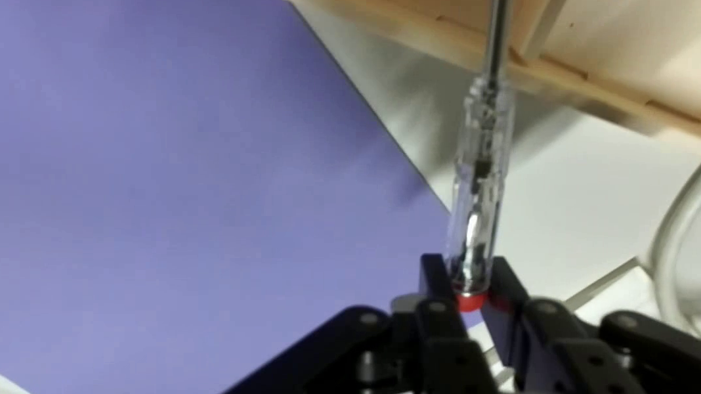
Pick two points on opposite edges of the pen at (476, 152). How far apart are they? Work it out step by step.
Physical size ~ 1.6 cm
Edge pixels: (456, 150), (508, 157)
Apparent size = sqrt((508 - 456)**2 + (157 - 150)**2) = 52 px
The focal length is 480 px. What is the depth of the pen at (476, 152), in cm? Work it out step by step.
Depth = focal length * physical size / apparent size = 480 * 1.6 / 52 = 14.8 cm
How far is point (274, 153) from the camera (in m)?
0.20
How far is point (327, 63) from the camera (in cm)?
18.5
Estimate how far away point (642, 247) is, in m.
0.23
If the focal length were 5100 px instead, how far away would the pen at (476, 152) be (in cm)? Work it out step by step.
Depth = focal length * physical size / apparent size = 5100 * 1.6 / 52 = 156.9 cm
